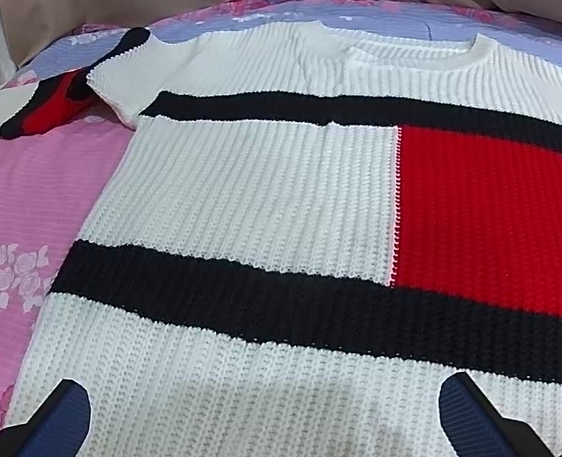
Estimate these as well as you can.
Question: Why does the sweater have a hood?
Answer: It has no hood, just a round neckline.

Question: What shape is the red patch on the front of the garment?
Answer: Roughly rectangular.

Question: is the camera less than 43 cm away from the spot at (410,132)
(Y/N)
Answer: Y.

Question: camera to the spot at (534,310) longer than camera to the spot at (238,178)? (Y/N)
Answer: N.

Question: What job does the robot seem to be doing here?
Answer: Probably handling or folding a sweater.

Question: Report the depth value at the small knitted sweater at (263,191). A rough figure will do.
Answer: About 30 cm.

